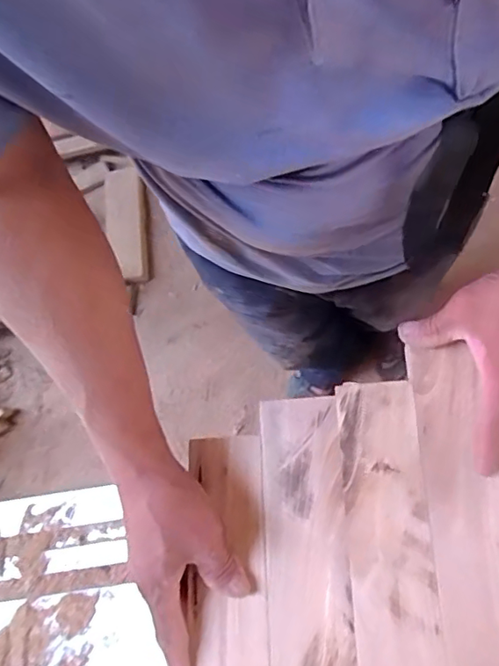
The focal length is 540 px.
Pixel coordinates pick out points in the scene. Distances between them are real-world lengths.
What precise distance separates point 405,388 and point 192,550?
205mm

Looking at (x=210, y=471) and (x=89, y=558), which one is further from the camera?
(x=89, y=558)

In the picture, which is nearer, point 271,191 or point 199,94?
point 199,94

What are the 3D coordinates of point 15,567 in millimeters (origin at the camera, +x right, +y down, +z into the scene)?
(-209, 214, 512)

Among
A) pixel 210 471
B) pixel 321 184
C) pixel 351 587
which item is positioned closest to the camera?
pixel 321 184

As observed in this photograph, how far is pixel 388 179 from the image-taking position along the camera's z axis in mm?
365

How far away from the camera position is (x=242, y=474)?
0.435 m

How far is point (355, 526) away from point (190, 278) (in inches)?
44.19

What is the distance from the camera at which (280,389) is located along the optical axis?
136.2cm

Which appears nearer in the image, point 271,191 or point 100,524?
point 271,191

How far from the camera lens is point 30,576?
1.663 ft

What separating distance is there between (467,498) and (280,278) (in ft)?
0.981

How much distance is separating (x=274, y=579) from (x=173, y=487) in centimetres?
11.0

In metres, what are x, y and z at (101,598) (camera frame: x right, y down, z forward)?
(-0.128, 0.237, 0.489)

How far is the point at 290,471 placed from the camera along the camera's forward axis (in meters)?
0.428

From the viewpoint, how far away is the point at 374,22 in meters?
0.246

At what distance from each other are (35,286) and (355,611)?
0.325m

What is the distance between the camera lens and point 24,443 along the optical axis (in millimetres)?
1406

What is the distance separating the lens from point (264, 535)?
0.418 meters

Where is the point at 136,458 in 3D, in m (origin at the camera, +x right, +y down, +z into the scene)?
(-0.076, 0.089, 0.387)

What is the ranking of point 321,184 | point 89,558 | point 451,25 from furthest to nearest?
point 89,558, point 321,184, point 451,25

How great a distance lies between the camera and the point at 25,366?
1443 millimetres

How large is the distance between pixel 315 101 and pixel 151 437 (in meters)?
0.251
